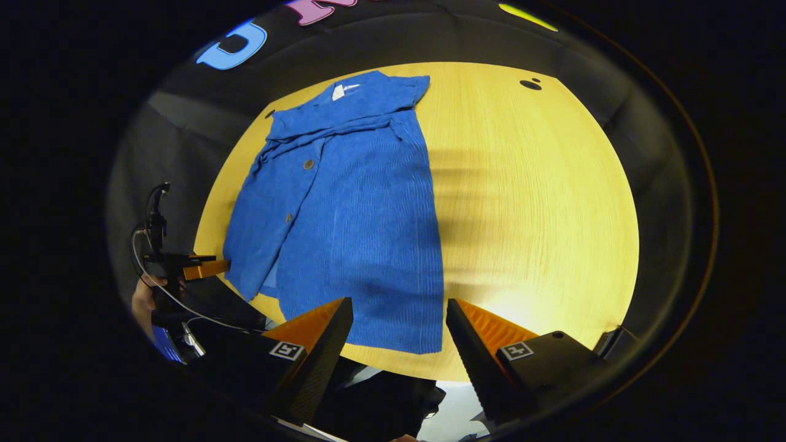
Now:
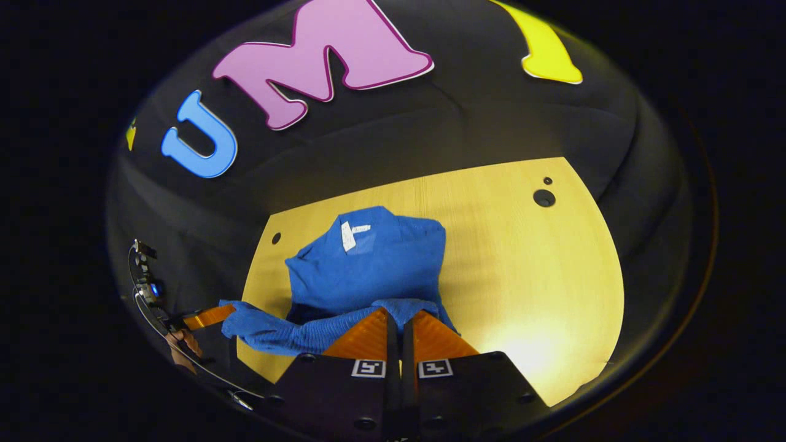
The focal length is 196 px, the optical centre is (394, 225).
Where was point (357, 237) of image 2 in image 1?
[347, 91]
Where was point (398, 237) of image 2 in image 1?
[384, 88]
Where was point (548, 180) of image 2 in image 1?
[536, 80]
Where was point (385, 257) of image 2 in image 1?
[368, 99]
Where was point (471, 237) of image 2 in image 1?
[453, 90]
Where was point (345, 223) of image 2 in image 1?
[339, 86]
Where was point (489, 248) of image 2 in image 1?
[468, 97]
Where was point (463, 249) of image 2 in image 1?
[443, 95]
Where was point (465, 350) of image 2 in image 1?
on the gripper
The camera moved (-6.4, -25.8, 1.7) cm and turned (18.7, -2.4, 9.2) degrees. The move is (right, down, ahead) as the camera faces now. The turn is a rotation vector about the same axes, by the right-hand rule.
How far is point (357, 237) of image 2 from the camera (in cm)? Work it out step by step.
In image 1: (347, 91)
Lens distortion: too large to triangulate
Estimated depth ≈ 49.6 cm
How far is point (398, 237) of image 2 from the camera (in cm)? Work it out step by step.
In image 1: (384, 88)
Lens distortion: too large to triangulate
Estimated depth ≈ 43.8 cm
